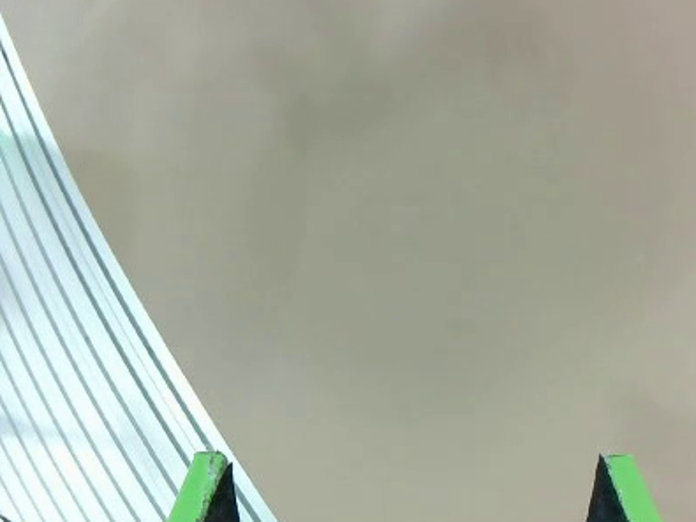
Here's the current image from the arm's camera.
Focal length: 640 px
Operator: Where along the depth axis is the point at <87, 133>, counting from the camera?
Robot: 21.0 in.
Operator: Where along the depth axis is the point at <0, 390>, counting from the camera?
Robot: 26.9 in.
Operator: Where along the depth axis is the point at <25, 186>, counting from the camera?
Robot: 28.0 in.
